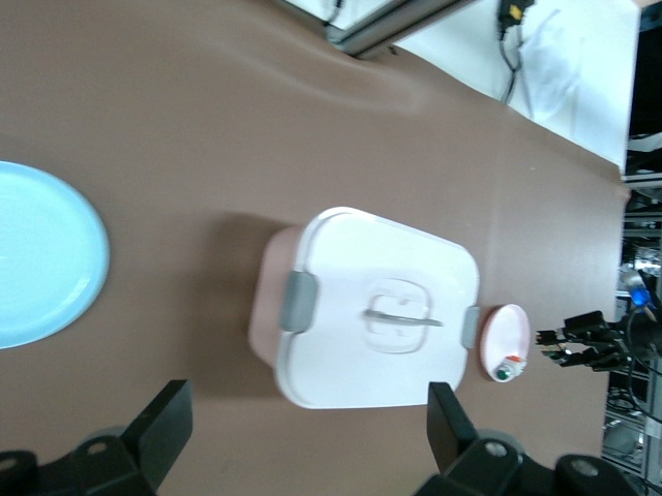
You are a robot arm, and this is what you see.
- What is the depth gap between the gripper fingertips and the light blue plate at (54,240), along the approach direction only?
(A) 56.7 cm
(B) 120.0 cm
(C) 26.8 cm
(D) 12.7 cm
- C
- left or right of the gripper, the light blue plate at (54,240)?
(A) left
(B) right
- A
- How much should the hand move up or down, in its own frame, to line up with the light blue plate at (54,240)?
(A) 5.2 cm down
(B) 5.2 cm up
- B
